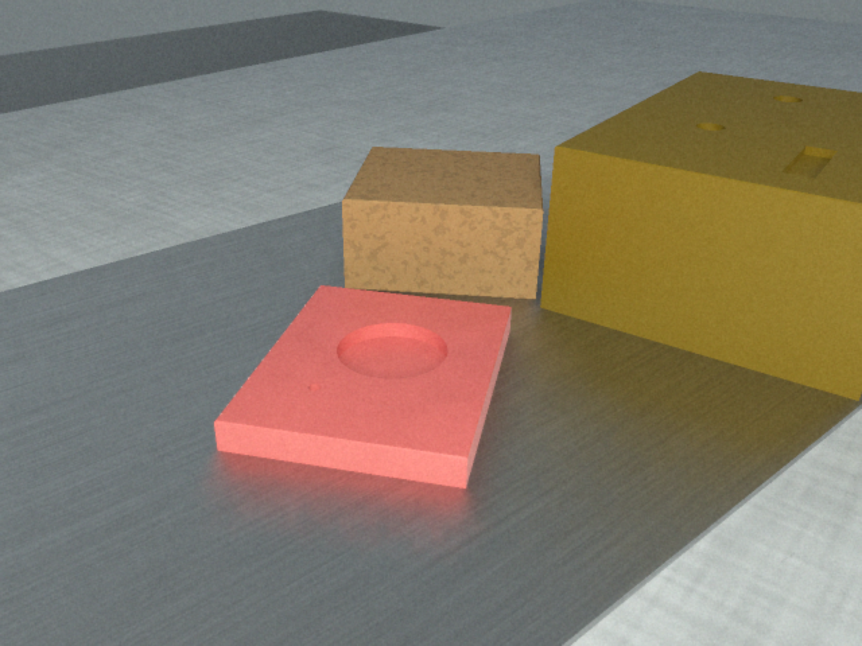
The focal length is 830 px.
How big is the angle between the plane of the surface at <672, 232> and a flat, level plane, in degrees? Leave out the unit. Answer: 90
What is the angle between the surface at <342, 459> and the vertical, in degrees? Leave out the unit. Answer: 0
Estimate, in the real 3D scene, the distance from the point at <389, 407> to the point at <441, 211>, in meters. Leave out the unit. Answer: 0.117
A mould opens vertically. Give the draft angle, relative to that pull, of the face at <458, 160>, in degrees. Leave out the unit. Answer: 90
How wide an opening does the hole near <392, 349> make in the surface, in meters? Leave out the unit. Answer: 0.043
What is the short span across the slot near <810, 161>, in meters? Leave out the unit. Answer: 0.012
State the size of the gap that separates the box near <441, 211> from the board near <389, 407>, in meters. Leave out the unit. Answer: 0.022
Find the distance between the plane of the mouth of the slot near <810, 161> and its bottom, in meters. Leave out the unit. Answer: 0.004
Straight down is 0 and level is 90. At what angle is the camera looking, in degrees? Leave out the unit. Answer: 62
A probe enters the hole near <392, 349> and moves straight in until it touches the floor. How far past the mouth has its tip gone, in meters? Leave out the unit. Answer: 0.006
